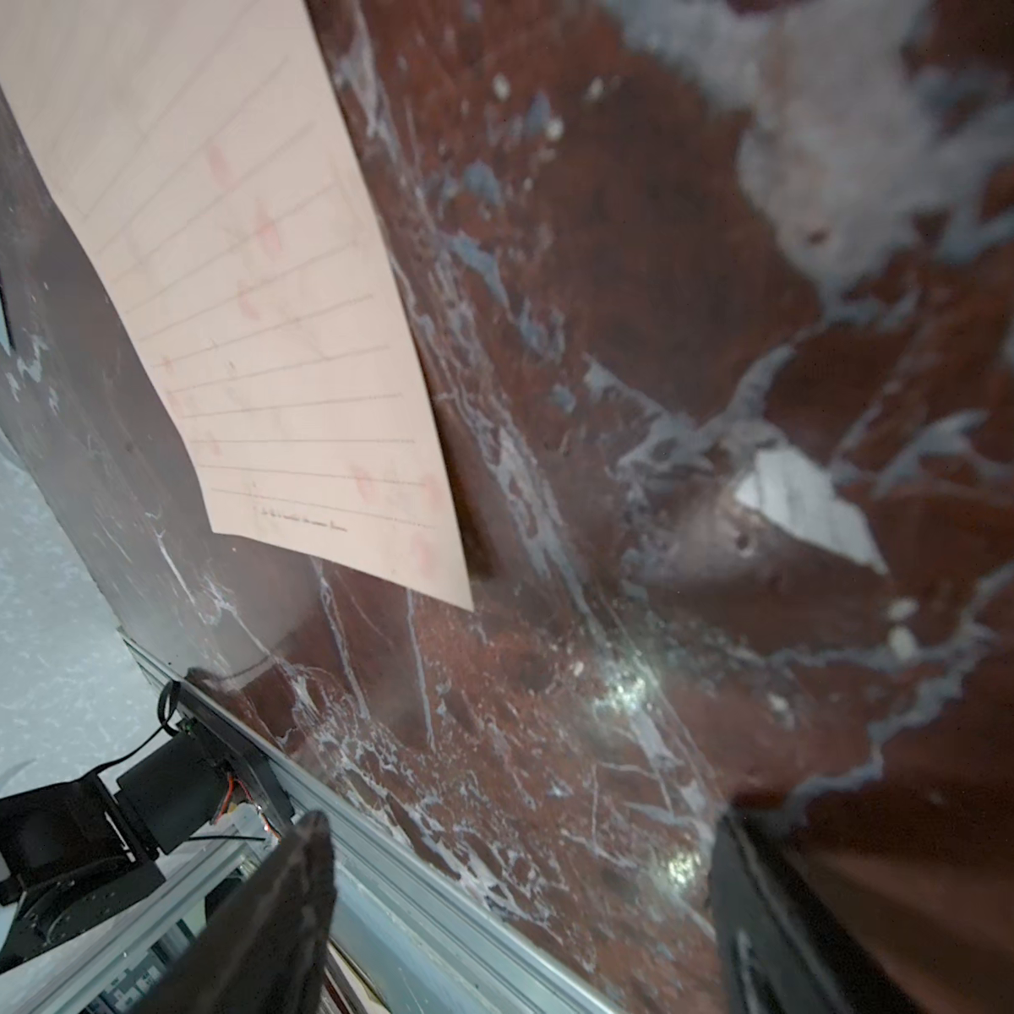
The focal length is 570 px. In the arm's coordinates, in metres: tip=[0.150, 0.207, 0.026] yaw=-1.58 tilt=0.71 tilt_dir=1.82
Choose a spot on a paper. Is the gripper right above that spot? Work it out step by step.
Paper: pixel (175, 107)
Going straight down, the gripper lands at: (598, 736)
Gap right in the picture ~ -0.107 m
Gap up in the picture ~ 0.091 m
Picture right, in the arm's axes = (cos(yaw), sin(yaw)) = (cos(-1.58), sin(-1.58)) = (-0.009, -1.000)
Picture up, in the arm's axes = (-sin(yaw), cos(yaw)) = (1.000, -0.009)
Move = gap right * picture right + gap up * picture up = -0.107 * (-0.009, -1.000) + 0.091 * (1.000, -0.009) = (0.092, 0.106) m
Goal = tip + move = (0.150, 0.207) + (0.092, 0.106) = (0.242, 0.313) m
Distance to move = sqrt(0.092**2 + 0.106**2) = 0.140 m
Lined up (within 0.02 m)? 0.140 >= 0.02, so no
